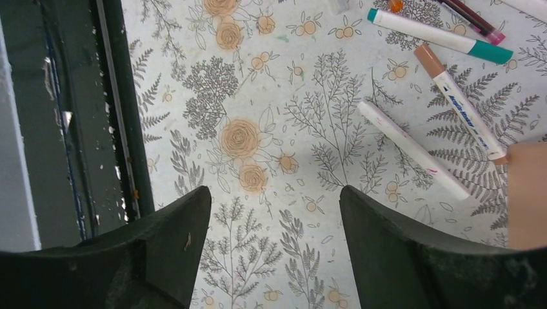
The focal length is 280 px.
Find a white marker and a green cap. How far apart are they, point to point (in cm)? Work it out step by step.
White marker: at (377, 117), depth ≈ 24.8 cm
Green cap: at (485, 51), depth ≈ 23.3 cm
Difference across the image ≈ 10.3 cm
Depth difference = 24.8 − 23.3 = 1.5 cm
Straight-line distance = √(difference across the image² + depth difference²) = √(10.3² + 1.5²) = 10.4 cm
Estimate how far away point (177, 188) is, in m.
0.297
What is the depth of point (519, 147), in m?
0.226
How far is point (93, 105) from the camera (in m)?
0.313
